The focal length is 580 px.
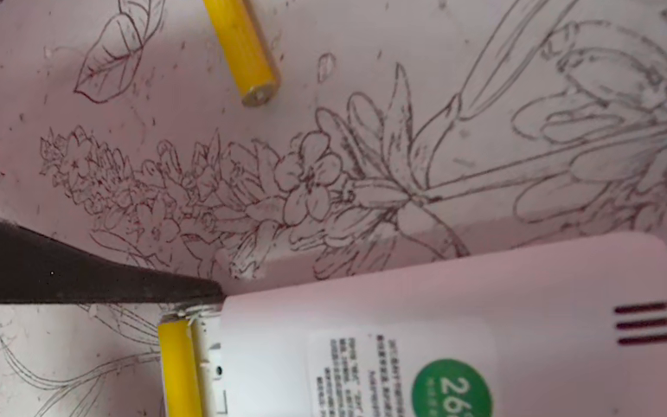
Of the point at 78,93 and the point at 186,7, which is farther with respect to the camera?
the point at 78,93

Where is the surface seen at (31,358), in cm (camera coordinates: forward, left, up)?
(23.0, 13.1, -6.0)

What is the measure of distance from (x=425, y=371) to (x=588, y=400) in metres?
0.028

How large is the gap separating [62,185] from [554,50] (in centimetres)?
17.4

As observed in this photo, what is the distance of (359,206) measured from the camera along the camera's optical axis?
0.502 feet

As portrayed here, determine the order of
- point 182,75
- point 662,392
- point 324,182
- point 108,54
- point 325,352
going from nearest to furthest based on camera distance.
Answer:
point 662,392 → point 325,352 → point 324,182 → point 182,75 → point 108,54

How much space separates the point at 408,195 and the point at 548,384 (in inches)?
2.03

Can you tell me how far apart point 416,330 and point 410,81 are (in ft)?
0.183

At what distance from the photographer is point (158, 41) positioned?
195mm

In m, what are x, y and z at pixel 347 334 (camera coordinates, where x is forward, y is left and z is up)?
(0.132, -0.002, -0.027)

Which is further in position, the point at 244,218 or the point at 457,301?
the point at 244,218

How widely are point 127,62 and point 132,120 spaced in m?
0.019

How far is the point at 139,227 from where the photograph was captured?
0.641 feet

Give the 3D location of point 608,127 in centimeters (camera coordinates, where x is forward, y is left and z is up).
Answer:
(12.8, -4.9, 1.3)

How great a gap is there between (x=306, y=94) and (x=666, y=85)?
0.252 ft

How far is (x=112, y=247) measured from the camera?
20.3 cm

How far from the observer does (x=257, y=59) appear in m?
0.164

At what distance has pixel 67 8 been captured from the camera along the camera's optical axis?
0.731 ft

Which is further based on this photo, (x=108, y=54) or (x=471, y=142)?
(x=108, y=54)

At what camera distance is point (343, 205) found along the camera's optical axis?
0.510 feet

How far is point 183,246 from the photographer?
18.4 centimetres

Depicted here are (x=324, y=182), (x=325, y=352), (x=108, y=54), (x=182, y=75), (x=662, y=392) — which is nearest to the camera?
(x=662, y=392)

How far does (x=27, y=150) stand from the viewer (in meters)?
0.237
